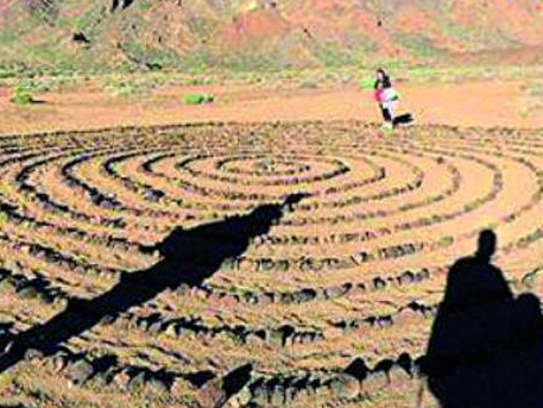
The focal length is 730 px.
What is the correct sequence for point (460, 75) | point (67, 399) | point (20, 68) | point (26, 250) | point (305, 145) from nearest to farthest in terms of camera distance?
point (67, 399) < point (26, 250) < point (305, 145) < point (460, 75) < point (20, 68)

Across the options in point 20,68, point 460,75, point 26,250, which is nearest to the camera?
point 26,250

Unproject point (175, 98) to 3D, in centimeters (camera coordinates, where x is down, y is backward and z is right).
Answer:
(-510, -3509, -464)

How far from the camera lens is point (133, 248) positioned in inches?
379

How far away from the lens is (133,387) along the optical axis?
6020 millimetres

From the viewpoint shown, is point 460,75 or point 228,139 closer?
point 228,139

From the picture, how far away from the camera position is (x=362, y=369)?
6.35 m

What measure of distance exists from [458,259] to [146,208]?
4.98 meters

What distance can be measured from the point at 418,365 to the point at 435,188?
712cm

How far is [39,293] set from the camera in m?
7.88

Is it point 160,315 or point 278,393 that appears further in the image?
point 160,315

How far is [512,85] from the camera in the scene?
38504 mm

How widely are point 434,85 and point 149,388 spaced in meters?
38.0

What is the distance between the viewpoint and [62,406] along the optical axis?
5726 millimetres

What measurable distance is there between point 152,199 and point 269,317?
5.18 meters

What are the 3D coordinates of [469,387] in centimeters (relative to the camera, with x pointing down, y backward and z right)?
(150, -603, 163)

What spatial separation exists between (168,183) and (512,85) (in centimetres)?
2967

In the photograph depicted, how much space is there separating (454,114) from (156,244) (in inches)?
721

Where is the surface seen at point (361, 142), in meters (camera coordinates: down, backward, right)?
(-1.59, -18.65, 2.31)

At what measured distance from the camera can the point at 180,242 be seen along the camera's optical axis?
1007 cm

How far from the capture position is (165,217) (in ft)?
36.7

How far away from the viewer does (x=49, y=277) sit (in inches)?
335

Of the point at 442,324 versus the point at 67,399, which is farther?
the point at 442,324
